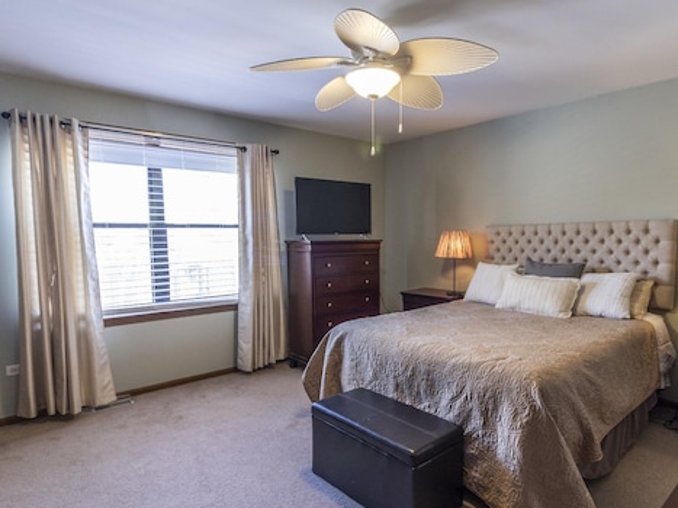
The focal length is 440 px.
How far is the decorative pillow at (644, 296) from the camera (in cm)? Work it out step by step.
Opposite edges: (646, 278), (636, 319)
Physical size ≈ 31.6 cm
Apparent size = √((646 − 636)² + (319 − 278)²) = 42 px
Depth = focal length × physical size / apparent size = 440 × 31.6 / 42 = 331.0 cm
